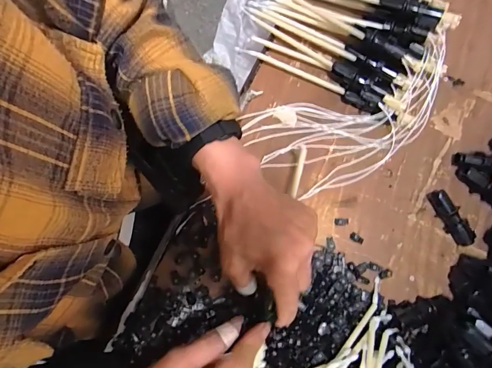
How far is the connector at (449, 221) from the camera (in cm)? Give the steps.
Edges: (434, 190), (468, 245)
True size ≈ 7.3 cm
Apparent size = √((468 − 434)² + (245 − 190)²) = 65 px
Focal length ≈ 360 px
Depth = focal length × true size / apparent size = 360 × 7.3 / 65 = 40.4 cm
